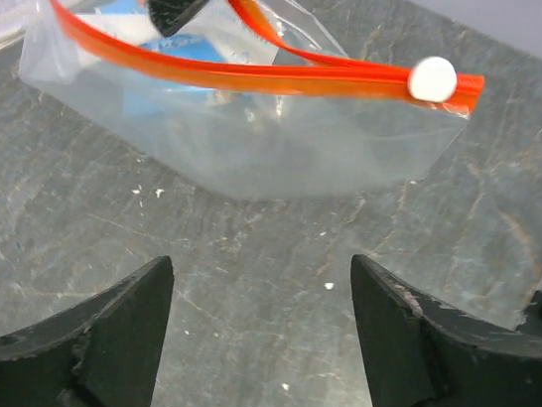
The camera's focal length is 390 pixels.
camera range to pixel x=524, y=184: 42.8 centimetres
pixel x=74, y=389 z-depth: 7.2 centimetres
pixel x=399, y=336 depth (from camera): 9.5 centimetres
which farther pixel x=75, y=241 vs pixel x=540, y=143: Pixel x=540, y=143
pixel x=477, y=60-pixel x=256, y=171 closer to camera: Pixel x=256, y=171
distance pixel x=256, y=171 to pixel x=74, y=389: 35.9 centimetres
